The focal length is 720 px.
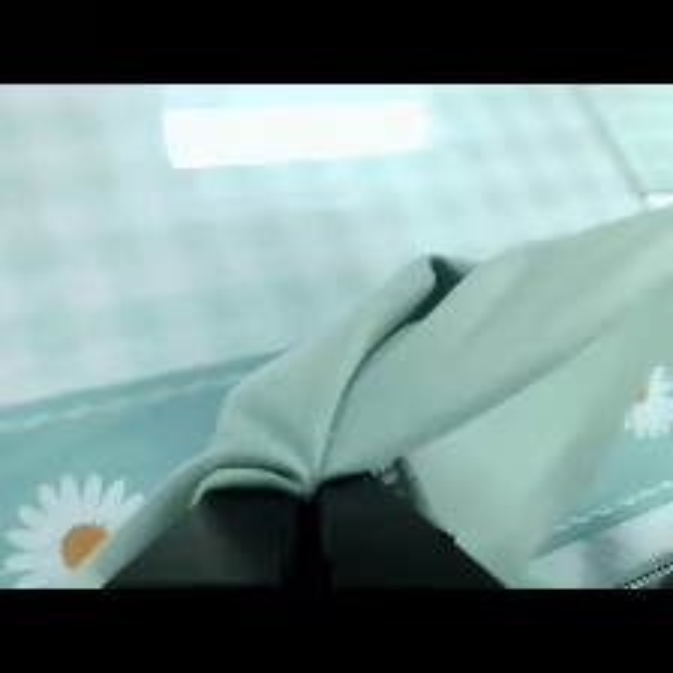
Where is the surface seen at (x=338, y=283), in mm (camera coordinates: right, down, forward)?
(25, -68, 765)

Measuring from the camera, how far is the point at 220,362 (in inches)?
26.86

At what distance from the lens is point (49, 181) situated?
2.318ft

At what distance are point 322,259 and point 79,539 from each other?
0.372 meters

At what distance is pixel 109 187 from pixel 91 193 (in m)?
0.020

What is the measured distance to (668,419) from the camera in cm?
84.4

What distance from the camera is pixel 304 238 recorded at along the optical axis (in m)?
0.776

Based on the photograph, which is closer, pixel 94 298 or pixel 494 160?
pixel 94 298

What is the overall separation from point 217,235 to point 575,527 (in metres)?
0.474

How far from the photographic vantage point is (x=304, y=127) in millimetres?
844

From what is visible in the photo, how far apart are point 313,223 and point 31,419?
35.9cm

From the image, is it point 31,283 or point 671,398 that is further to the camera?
point 671,398

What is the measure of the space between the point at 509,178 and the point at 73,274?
55.4cm

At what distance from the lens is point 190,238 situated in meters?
0.730

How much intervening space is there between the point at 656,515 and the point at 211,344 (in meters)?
0.514

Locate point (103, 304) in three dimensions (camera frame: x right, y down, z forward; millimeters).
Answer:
(-195, -40, 668)

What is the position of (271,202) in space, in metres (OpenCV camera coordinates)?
(-0.046, -0.158, 0.784)

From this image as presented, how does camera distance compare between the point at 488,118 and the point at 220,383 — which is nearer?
the point at 220,383

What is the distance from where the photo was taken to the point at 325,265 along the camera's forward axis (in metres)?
0.770

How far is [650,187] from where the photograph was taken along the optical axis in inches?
39.50

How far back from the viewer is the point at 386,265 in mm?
797
